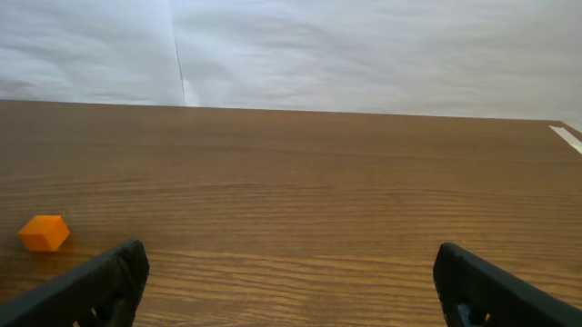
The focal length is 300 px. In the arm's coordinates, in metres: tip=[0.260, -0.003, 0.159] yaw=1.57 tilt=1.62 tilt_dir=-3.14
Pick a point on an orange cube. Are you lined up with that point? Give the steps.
Orange cube: pixel (44, 232)
Spot straight below the gripper: below the picture
Offset right in the picture: about -0.249 m
Offset up in the picture: about 0.126 m
Picture right, in the arm's axes = (cos(yaw), sin(yaw)) = (cos(1.57), sin(1.57)) = (0.001, 1.000)
Picture up, in the arm's axes = (-sin(yaw), cos(yaw)) = (-1.000, 0.001)
Move = offset right * picture right + offset up * picture up = -0.249 * (0.001, 1.000) + 0.126 * (-1.000, 0.001) = (-0.126, -0.249) m
Goal = tip + move = (0.260, -0.003) + (-0.126, -0.249) = (0.134, -0.252) m
Distance to move = sqrt((-0.126)^2 + (-0.249)^2) = 0.279 m
Lined up (within 0.02 m)? 0.279 >= 0.02, so no
